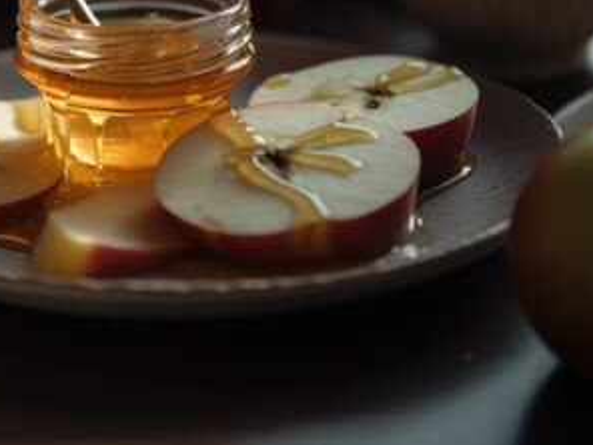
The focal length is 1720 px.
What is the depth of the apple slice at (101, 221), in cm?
66.8
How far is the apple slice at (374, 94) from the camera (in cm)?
78.4
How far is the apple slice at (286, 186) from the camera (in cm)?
67.3
